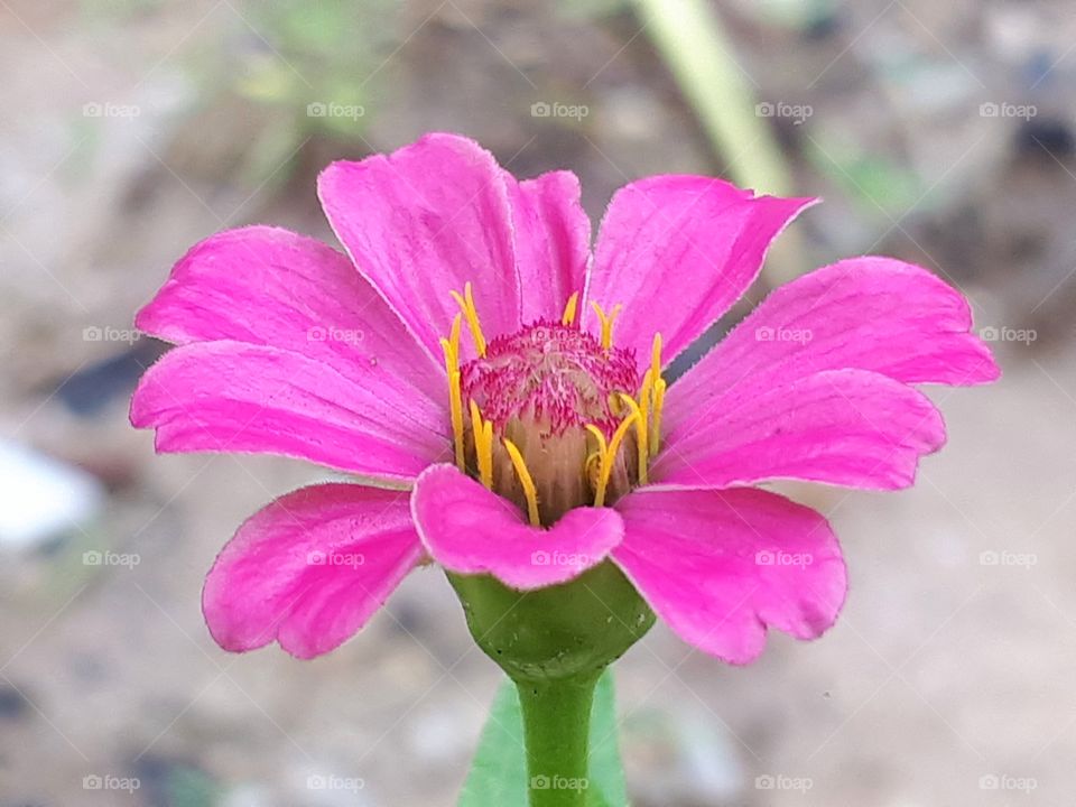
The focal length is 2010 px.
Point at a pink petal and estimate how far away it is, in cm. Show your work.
Pixel: (841, 336)
Edge pixels: (670, 388), (968, 309)
Span in pixels = sqrt((968 - 670)**2 + (388 - 309)**2) = 308 px
Actual span ~ 2.1 cm
Depth = focal length * actual span / span in pixels = 2010 * 2.1 / 308 = 13.7 cm
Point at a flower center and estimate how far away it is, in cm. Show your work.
Pixel: (552, 411)
Edge pixels: (446, 360), (648, 461)
Span in pixels = sqrt((648 - 446)**2 + (461 - 360)**2) = 226 px
Actual span ~ 1.5 cm
Depth = focal length * actual span / span in pixels = 2010 * 1.5 / 226 = 13.3 cm
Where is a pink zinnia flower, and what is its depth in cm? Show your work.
Pixel: (541, 397)
Edge pixels: (138, 390), (992, 377)
Span in pixels = sqrt((992 - 138)**2 + (390 - 377)**2) = 854 px
Actual span ~ 5.6 cm
Depth = focal length * actual span / span in pixels = 2010 * 5.6 / 854 = 13.2 cm
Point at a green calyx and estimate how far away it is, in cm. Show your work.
Pixel: (556, 623)
Edge pixels: (469, 623), (652, 623)
Span in pixels = 652 - 469 = 183 px
Actual span ~ 1.1 cm
Depth = focal length * actual span / span in pixels = 2010 * 1.1 / 183 = 12.1 cm
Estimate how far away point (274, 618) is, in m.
0.118
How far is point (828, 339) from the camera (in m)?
0.134
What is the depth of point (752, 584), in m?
0.117
